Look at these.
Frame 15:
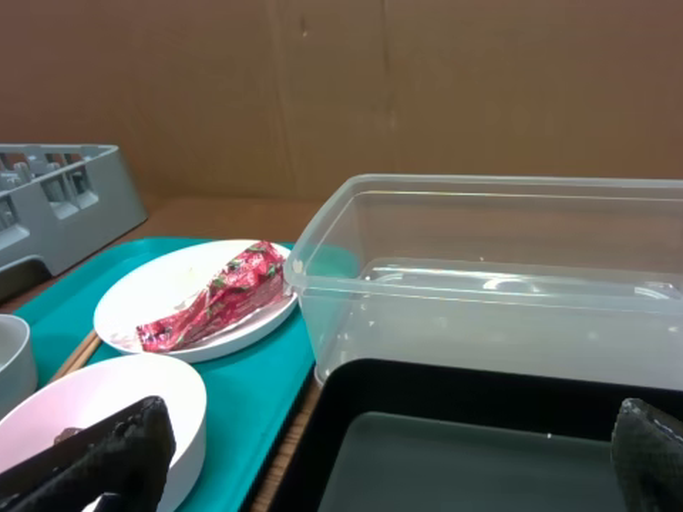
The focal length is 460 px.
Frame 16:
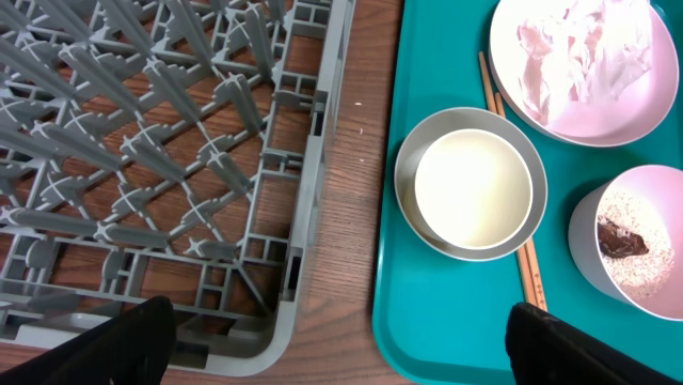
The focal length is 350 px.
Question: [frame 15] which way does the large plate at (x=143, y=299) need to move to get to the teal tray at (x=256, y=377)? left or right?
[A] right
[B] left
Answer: A

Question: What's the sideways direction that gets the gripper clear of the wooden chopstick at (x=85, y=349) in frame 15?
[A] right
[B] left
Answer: A

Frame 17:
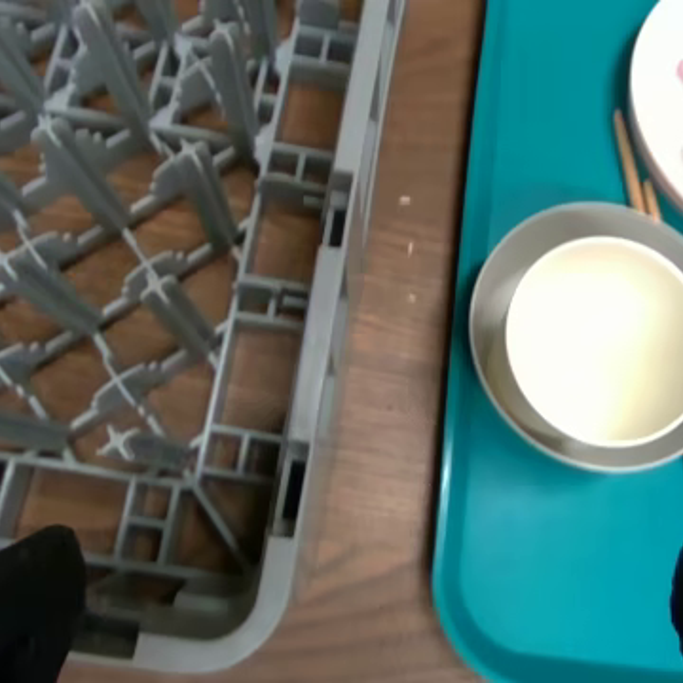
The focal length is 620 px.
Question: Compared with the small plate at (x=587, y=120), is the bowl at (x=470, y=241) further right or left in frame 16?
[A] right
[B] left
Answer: B

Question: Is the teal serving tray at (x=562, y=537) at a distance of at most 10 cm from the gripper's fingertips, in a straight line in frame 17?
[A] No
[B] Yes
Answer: A

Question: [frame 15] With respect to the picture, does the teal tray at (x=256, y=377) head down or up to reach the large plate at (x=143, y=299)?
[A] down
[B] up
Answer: B

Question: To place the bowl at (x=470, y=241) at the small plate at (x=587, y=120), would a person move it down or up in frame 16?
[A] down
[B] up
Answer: B

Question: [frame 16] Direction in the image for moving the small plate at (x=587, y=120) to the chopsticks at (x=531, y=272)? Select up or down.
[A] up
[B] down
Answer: B

